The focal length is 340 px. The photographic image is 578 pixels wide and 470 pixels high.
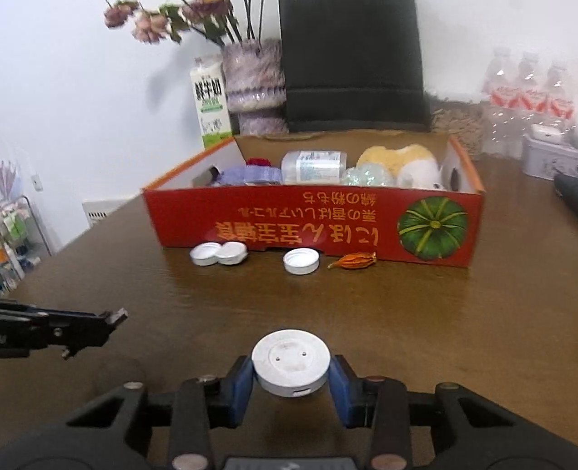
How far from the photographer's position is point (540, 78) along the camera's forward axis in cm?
45.9

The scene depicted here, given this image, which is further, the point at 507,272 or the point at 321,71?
the point at 321,71

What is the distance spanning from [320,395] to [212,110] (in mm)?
671

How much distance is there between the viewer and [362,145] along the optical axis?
0.461m

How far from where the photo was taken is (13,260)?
1.350m

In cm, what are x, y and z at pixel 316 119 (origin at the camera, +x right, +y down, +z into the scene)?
(5.1, -22.0, 61.6)

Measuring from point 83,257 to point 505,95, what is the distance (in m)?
0.735

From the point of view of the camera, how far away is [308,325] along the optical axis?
23.4 centimetres

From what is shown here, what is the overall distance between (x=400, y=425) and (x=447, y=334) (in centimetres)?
16.6

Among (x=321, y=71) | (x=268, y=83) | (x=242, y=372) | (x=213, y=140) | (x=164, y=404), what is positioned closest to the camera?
(x=164, y=404)

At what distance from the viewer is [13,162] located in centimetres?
132.8

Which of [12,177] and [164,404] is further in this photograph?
[12,177]

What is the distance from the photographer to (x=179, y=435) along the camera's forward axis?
2.38 inches

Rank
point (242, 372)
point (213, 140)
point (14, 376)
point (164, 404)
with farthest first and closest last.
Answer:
point (213, 140) → point (14, 376) → point (242, 372) → point (164, 404)

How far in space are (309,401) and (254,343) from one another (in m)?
0.064

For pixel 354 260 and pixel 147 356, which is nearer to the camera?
pixel 147 356

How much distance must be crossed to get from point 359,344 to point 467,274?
0.410 feet

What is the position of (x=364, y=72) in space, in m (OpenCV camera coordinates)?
(0.131, -0.290, 0.540)

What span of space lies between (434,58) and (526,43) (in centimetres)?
20.0

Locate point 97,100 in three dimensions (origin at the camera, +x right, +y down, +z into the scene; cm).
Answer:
(-63.3, -47.5, 94.4)

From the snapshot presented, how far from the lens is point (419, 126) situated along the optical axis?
21.46 inches

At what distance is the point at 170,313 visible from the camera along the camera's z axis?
266mm

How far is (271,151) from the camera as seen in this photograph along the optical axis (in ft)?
1.687
